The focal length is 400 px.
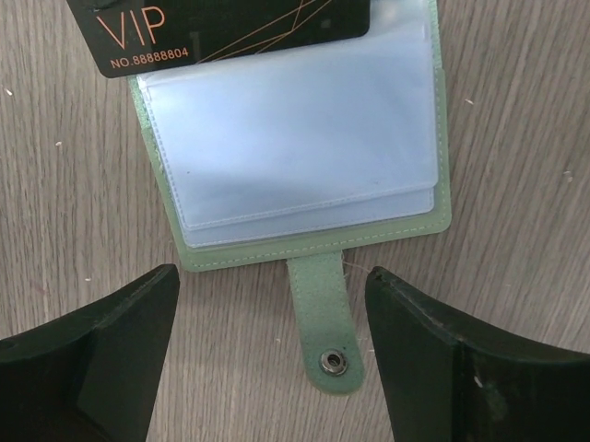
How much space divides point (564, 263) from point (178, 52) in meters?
0.16

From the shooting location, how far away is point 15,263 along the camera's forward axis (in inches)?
6.26

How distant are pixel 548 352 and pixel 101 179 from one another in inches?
5.73

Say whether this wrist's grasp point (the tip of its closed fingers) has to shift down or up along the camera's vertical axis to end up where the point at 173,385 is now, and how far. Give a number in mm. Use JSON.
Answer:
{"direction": "down", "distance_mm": 56}

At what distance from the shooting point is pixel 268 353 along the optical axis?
0.575ft

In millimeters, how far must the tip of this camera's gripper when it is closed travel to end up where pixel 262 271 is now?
13

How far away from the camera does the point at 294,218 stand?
0.476 ft

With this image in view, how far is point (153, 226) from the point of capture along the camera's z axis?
0.507 feet

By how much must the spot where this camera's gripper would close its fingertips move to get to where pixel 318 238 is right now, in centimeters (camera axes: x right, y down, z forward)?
(1.9, -1.3, 0.3)

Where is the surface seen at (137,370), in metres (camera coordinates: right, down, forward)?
(-0.043, 0.041, 0.106)

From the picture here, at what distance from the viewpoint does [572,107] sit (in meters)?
0.14

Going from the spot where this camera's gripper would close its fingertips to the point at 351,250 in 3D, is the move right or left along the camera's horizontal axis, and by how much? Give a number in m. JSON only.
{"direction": "right", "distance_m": 0.032}

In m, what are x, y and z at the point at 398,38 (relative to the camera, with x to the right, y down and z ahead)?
(0.032, -0.057, 0.125)

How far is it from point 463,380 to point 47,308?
0.547 feet

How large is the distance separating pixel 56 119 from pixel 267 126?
78 millimetres

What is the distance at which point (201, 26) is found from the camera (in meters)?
0.12

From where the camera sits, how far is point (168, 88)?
0.13m

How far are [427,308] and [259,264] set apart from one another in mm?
77

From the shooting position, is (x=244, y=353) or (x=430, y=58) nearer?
(x=430, y=58)

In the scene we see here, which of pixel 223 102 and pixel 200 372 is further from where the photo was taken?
pixel 200 372

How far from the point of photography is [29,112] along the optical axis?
0.14 metres

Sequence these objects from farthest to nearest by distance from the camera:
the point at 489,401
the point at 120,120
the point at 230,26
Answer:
the point at 120,120 > the point at 230,26 > the point at 489,401

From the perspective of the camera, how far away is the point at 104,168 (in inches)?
5.76

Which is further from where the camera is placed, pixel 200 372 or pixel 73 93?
pixel 200 372

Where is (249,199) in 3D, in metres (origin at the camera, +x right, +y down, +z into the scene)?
(-0.016, -0.008, 0.142)

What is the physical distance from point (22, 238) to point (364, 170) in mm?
138

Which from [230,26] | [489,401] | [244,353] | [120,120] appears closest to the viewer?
[489,401]
